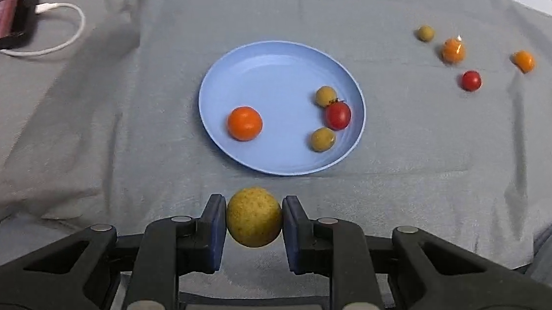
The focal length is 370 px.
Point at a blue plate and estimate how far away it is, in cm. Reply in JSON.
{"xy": [276, 78], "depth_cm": 46.6}
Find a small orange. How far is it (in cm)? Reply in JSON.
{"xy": [245, 124], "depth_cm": 39.9}
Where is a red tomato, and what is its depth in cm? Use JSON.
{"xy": [336, 113], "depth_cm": 41.8}
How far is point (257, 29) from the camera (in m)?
0.531
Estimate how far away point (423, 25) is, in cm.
53.3
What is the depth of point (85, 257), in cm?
7.6
